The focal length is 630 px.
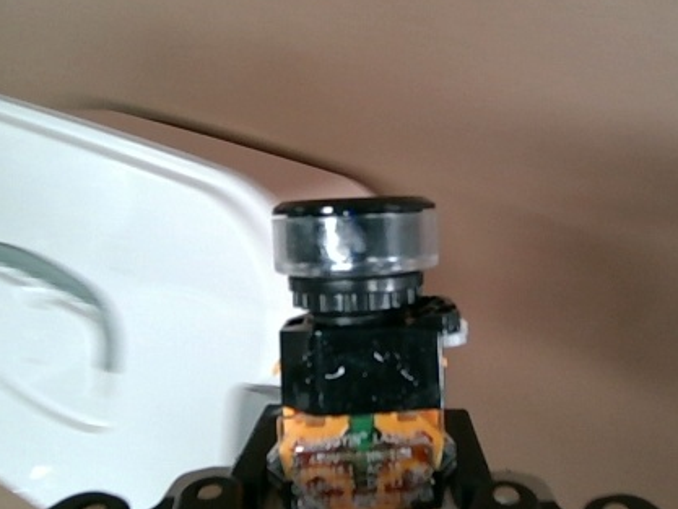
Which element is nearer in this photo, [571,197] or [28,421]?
[571,197]

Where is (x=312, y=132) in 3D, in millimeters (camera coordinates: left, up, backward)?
(17, 83, -428)

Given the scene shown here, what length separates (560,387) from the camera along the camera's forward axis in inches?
15.02

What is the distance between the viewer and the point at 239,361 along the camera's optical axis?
29.5 centimetres

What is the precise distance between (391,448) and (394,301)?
28 mm

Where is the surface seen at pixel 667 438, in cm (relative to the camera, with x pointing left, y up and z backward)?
(-19.2, -10.8, -35.4)

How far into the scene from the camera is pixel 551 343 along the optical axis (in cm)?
37.7

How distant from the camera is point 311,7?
404mm

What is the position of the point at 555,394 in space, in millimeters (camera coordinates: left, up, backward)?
(-135, -87, -384)

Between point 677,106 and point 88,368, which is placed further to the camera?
point 88,368

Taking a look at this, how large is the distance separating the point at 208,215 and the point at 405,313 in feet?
0.561

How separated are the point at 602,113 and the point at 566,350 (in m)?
0.144

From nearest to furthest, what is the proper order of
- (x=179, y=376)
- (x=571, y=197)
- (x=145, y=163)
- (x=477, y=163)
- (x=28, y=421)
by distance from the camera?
(x=145, y=163)
(x=179, y=376)
(x=571, y=197)
(x=477, y=163)
(x=28, y=421)

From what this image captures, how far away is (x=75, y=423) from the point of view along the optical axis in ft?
1.224

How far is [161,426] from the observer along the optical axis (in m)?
0.335

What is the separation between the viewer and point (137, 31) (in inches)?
19.23

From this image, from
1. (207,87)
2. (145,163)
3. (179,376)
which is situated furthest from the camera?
(207,87)

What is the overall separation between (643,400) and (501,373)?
8.6cm

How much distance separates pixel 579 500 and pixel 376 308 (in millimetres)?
340

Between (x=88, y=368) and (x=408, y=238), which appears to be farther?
(x=88, y=368)

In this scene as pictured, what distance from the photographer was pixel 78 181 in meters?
0.322

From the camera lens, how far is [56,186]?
13.05 inches

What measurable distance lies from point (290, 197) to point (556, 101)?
0.514 feet
